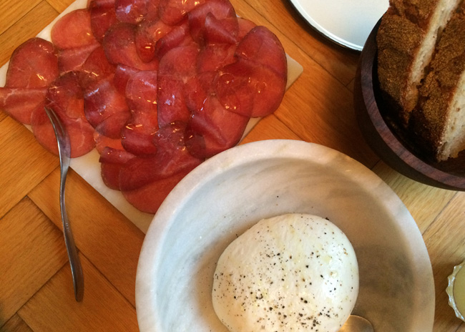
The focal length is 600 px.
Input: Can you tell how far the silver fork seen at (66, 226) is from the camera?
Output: around 56.9 cm
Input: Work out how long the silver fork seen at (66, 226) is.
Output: around 18.5 cm
